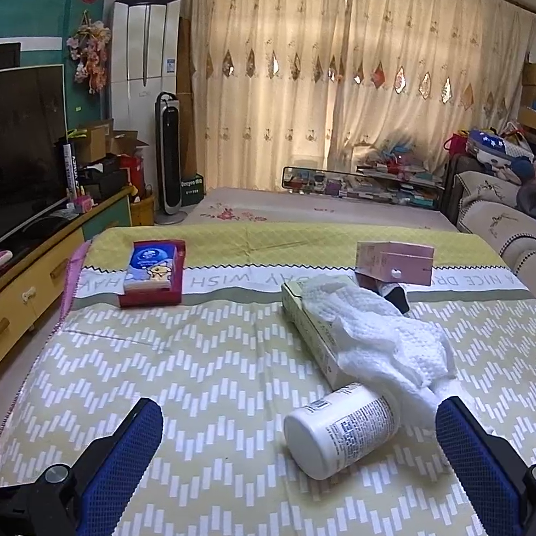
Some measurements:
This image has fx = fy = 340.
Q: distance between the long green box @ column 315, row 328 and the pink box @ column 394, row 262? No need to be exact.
10 cm
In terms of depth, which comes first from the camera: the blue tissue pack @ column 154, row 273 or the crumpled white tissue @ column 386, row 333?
the crumpled white tissue
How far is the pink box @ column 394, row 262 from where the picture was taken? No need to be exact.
29 cm
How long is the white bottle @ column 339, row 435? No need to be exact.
7 cm
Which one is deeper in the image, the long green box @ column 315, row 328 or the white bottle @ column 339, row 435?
the long green box
